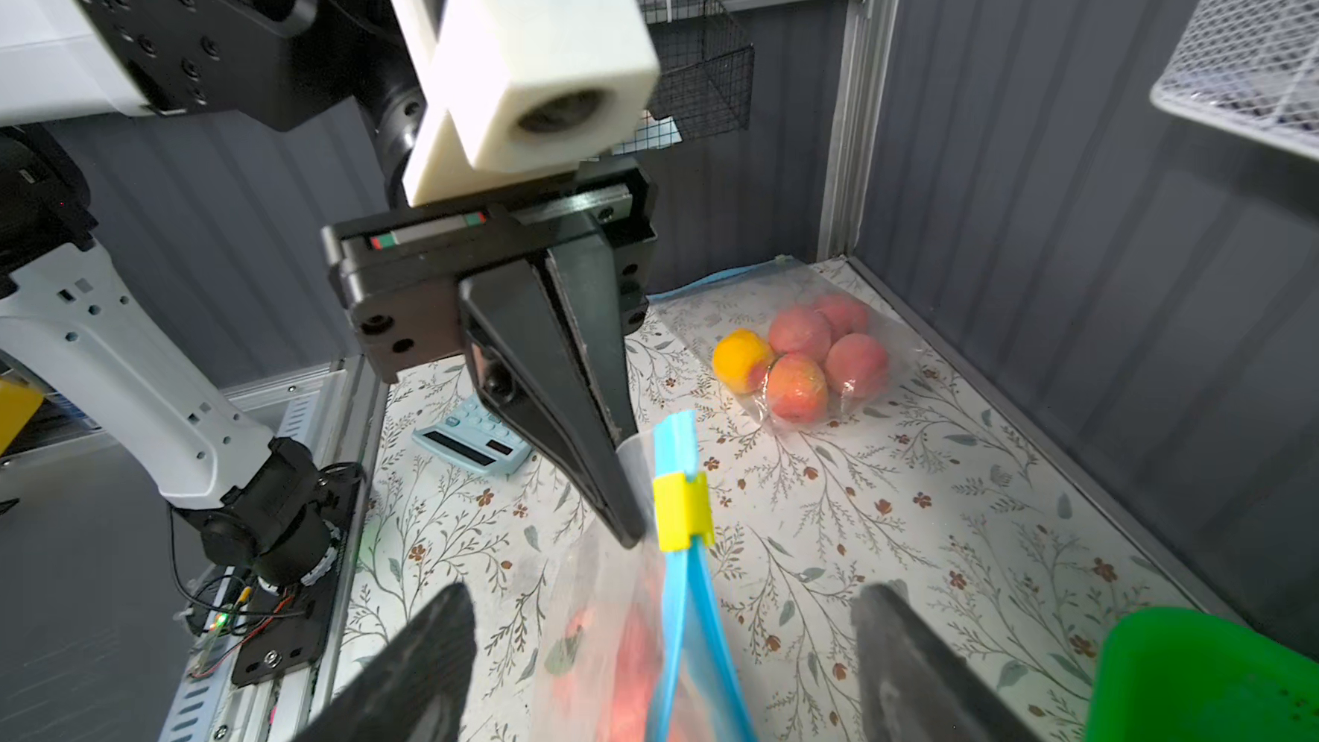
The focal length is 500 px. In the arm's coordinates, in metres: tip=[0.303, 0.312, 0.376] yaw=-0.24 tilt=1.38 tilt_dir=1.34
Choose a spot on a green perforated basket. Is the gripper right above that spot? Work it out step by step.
Green perforated basket: at (1210, 705)
Where the gripper would land: (673, 614)
Gap right in the image ≈ 0.329 m
Gap up in the image ≈ 0.075 m, ignoring height (the point only appears below the landing spot because of the viewpoint)
Image right, in the arm's axes = (cos(yaw), sin(yaw)) = (cos(-0.24), sin(-0.24)) = (0.971, -0.238)
Image up, in the arm's axes = (-sin(yaw), cos(yaw)) = (0.238, 0.971)
Move = gap right × image right + gap up × image up = 0.329 × (0.971, -0.238) + 0.075 × (0.238, 0.971) = (0.337, -0.005) m
New position = tip + move = (0.303, 0.312) + (0.337, -0.005) = (0.640, 0.307) m
Length of the move = √(0.337² + (-0.005)²) = 0.337 m
Lined up (within 0.02 m)? 0.337 ≥ 0.02, so no
